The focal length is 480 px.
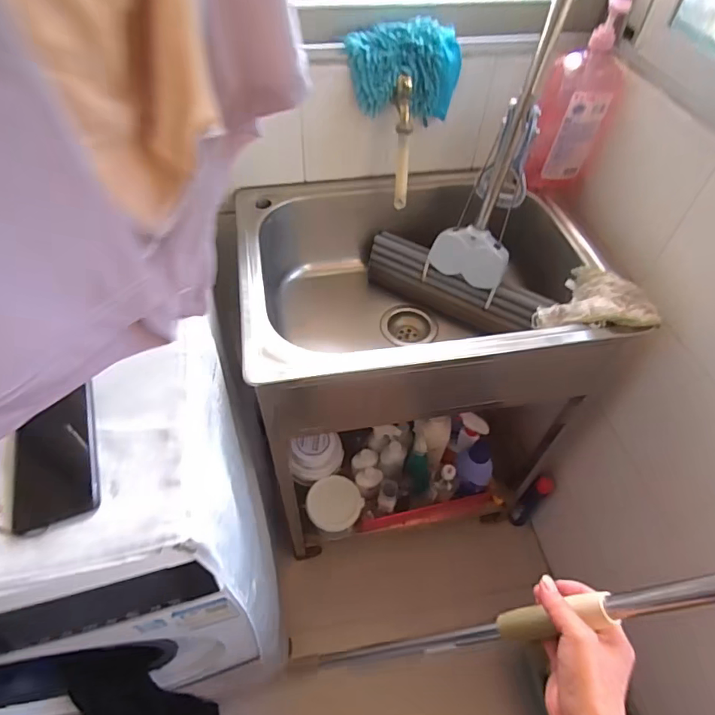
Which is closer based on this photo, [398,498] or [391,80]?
[391,80]

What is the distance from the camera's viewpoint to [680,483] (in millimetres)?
761

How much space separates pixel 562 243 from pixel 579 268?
67 millimetres

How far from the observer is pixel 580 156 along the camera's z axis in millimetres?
844

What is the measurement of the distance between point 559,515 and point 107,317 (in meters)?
1.15

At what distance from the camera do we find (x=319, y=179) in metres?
0.89

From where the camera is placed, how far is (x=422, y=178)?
0.92 meters

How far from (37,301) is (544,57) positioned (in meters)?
0.74

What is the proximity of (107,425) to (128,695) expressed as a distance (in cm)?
66.3

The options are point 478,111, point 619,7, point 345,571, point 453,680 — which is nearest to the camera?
point 619,7

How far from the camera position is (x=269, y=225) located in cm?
83.9

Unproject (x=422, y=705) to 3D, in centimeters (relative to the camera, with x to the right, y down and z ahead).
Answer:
(14.4, 77.0, 106.8)

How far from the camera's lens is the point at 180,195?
0.23 m

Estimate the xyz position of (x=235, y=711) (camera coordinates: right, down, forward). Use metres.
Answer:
(-0.271, 0.787, 1.070)

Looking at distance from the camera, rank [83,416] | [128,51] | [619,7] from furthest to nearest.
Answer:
1. [619,7]
2. [83,416]
3. [128,51]

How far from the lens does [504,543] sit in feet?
4.17

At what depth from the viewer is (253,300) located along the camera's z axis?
2.309 ft

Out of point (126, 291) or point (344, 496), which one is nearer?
point (126, 291)

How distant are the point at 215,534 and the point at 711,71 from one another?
0.84 m

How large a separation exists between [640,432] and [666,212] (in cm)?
36.7

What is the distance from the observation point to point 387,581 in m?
1.27

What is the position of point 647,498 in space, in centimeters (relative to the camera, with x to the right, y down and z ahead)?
(50.4, 24.5, 83.9)

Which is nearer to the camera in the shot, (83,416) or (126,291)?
(126,291)
